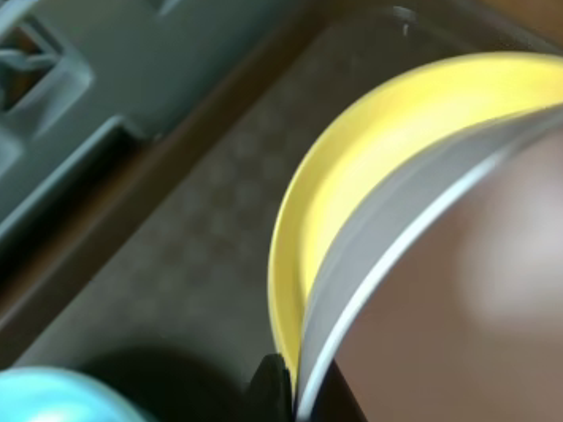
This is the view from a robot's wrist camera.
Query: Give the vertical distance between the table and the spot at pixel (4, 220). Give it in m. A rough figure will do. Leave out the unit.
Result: 0.03
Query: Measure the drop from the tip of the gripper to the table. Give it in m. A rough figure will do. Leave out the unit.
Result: 0.12
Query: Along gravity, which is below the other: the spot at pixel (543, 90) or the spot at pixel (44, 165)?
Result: spot at pixel (543, 90)
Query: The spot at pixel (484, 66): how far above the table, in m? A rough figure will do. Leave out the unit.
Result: 0.02
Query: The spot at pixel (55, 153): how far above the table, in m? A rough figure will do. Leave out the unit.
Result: 0.04
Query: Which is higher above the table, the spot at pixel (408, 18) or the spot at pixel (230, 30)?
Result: spot at pixel (230, 30)
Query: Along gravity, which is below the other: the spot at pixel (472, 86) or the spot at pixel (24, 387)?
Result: spot at pixel (472, 86)
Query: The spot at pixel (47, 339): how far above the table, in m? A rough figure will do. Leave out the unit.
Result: 0.00
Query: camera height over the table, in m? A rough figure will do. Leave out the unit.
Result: 0.22
